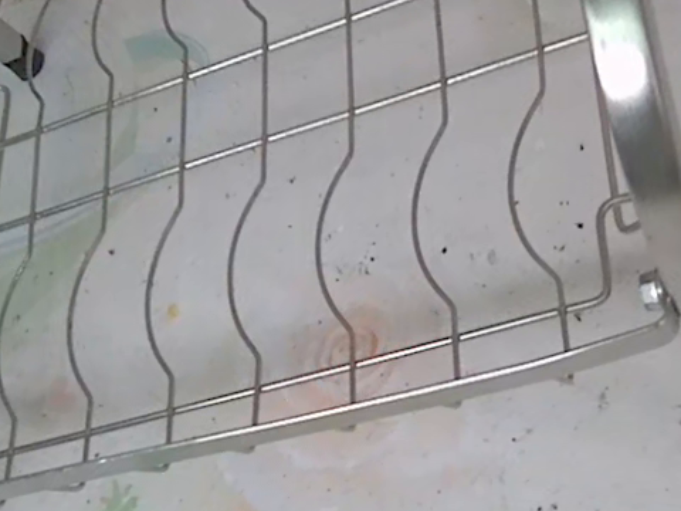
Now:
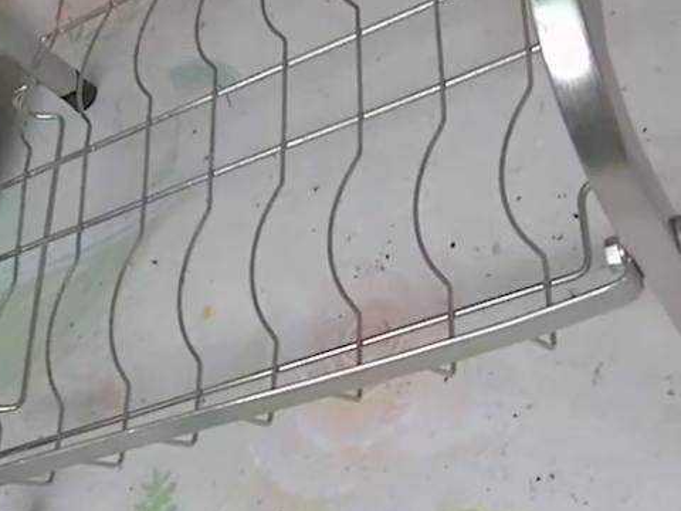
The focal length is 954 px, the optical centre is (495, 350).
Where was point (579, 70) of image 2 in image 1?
[632, 91]
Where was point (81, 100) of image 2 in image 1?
[27, 68]
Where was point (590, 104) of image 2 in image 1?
[645, 130]
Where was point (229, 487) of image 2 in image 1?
[197, 504]
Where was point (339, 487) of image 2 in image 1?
[320, 509]
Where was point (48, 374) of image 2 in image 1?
out of view
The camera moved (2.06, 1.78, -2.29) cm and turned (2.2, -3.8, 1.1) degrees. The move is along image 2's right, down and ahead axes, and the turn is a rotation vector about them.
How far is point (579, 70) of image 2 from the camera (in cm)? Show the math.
Match in image 1: (632, 91)
Lens distortion: small, but non-square pixels can throw off triangulation
Depth by eye ≈ 20.2 cm
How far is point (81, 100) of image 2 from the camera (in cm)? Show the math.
Match in image 1: (27, 68)
Lens distortion: small, but non-square pixels can throw off triangulation
Depth by eye ≈ 50.6 cm
